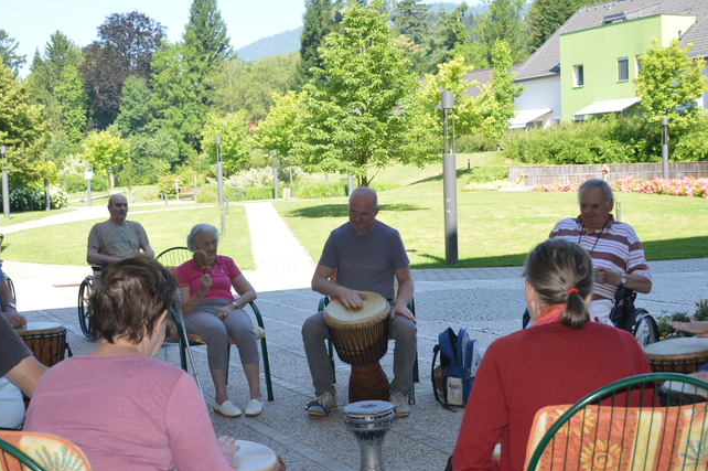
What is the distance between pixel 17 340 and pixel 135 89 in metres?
77.3

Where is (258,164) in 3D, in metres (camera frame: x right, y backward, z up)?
(-6.04, -51.20, 4.46)

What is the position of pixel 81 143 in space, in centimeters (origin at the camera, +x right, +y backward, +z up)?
(-2439, -7199, 817)

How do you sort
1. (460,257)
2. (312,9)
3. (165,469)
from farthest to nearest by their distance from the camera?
(312,9)
(460,257)
(165,469)

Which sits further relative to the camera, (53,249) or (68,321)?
(53,249)

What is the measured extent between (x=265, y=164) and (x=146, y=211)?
16527mm

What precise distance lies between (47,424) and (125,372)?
0.24 m

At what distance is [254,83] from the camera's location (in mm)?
77852

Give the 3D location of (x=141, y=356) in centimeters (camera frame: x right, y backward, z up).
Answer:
(-58, -219, -33)

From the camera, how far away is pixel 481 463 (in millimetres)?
2471

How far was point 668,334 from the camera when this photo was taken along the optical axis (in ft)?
20.2

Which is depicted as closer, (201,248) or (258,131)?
(201,248)

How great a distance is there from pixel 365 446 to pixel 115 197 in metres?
5.77

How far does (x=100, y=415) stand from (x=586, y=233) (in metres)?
4.50

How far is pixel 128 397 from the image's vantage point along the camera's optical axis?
205cm

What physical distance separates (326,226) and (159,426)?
22.3 meters

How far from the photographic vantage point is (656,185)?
30781mm

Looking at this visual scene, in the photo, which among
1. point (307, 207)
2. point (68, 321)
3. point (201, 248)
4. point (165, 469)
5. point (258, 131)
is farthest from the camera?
point (258, 131)

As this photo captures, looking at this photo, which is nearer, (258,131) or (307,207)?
(307,207)

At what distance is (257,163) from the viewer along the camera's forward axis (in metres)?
51.2

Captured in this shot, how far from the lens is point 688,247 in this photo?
16.6 m

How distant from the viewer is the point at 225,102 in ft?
244

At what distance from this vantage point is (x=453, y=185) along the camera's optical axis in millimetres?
15147
